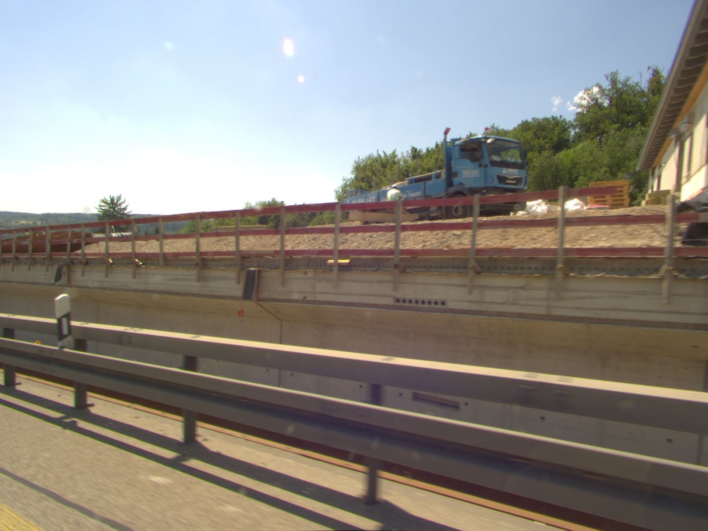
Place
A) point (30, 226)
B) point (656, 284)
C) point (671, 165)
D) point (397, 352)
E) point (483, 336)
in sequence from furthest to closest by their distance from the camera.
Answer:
point (30, 226) → point (671, 165) → point (397, 352) → point (483, 336) → point (656, 284)

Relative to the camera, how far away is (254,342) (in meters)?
13.5

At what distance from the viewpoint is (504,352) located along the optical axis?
9.60 meters

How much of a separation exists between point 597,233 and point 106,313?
1782 cm

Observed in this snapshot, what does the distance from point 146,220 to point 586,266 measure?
12892mm

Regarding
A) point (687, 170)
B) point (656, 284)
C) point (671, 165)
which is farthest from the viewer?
point (671, 165)

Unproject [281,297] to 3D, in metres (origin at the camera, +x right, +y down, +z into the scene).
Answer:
(-1.91, 0.80, 11.44)

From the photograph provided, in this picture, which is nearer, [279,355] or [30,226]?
[279,355]

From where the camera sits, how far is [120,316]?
57.0 ft

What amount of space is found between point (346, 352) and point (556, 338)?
531 centimetres

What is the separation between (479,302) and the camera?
8769 millimetres

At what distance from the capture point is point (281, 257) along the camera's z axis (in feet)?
36.8

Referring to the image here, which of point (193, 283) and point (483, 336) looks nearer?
point (483, 336)

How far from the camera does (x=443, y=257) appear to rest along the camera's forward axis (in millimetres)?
9125

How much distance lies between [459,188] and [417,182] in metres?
2.73

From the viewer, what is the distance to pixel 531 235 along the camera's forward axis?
31.6 feet

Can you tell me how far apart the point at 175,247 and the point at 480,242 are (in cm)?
1178

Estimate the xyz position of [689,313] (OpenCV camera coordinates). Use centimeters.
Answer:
(545, 75, 705)

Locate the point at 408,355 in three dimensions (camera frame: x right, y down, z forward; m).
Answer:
(1.35, 2.15, 10.78)

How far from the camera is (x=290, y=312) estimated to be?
39.0 feet

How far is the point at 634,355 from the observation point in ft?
27.4

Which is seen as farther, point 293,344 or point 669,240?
point 293,344

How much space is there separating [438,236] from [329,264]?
2.85 meters
